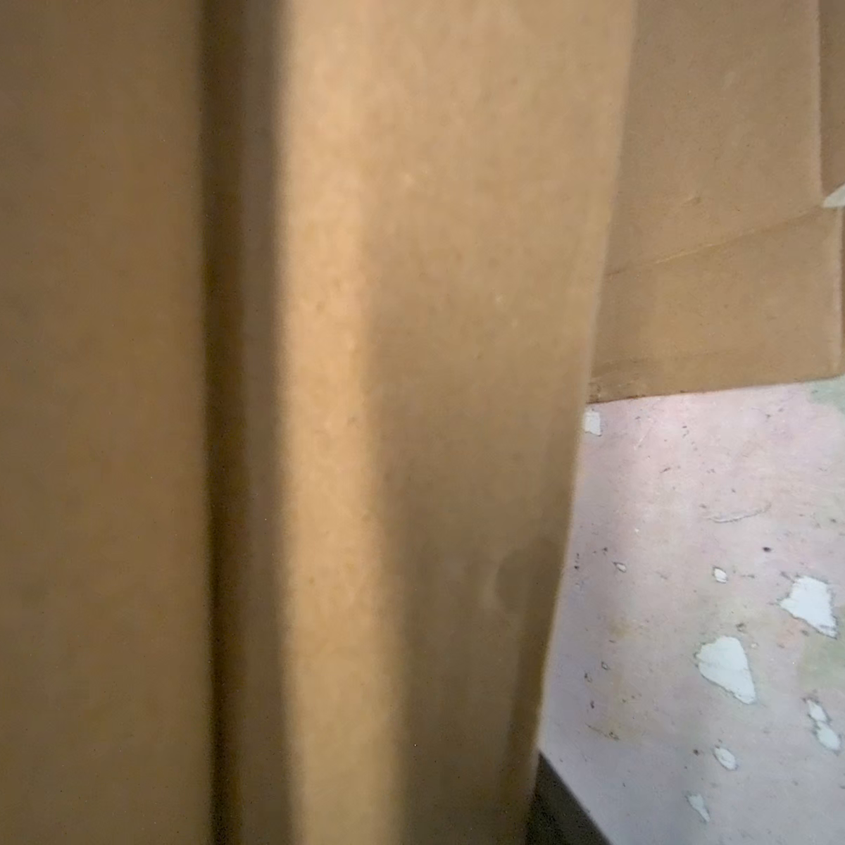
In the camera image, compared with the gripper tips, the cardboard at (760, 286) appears higher.
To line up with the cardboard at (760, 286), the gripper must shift right.
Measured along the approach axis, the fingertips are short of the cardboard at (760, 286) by 10.3 cm.
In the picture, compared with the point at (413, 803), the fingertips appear higher.
